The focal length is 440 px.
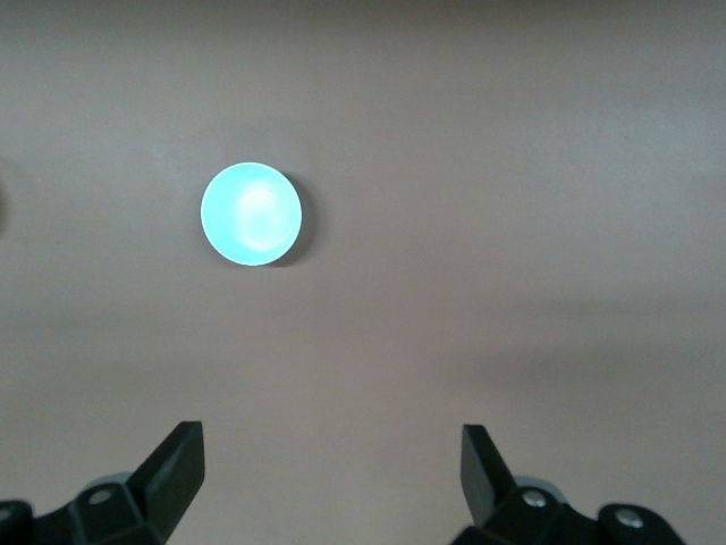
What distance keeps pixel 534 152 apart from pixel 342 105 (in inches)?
9.52

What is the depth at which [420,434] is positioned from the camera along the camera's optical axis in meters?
0.582

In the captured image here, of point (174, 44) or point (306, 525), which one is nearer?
point (174, 44)

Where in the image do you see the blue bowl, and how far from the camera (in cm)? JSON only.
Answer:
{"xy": [252, 215], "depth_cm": 54.9}

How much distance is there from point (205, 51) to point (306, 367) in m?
0.414

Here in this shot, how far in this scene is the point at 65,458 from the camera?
0.609 m

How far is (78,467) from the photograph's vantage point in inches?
24.01

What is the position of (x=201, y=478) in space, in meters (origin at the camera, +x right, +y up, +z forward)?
(-0.056, -0.069, 0.148)

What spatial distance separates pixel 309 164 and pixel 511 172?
0.815 ft

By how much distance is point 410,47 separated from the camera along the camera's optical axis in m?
0.523

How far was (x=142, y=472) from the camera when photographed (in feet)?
0.382

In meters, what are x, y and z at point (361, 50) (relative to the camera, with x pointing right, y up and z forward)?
(-0.006, 0.269, 0.526)

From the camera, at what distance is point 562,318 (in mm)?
555

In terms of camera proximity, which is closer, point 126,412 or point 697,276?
point 697,276

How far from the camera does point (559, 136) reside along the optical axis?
0.528m

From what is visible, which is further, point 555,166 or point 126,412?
point 126,412

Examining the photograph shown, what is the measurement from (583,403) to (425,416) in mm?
205

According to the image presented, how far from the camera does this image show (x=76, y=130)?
551 millimetres
